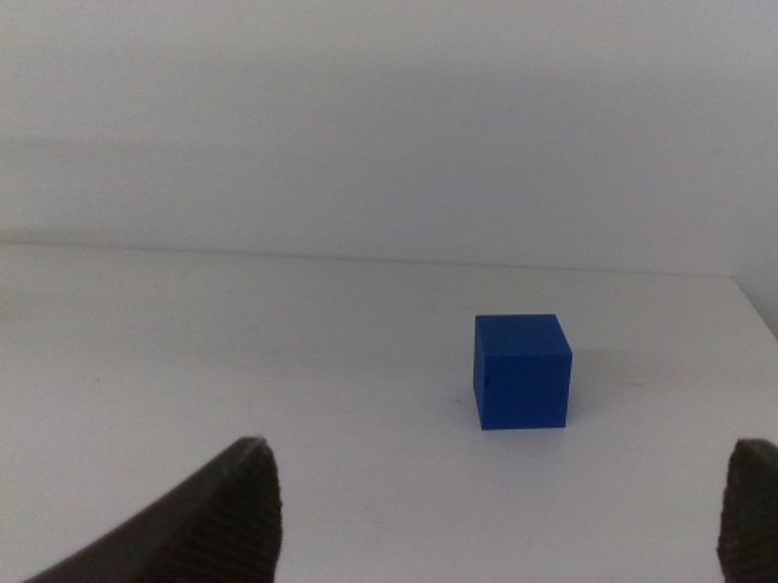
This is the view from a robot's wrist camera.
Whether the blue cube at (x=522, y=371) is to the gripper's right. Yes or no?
yes
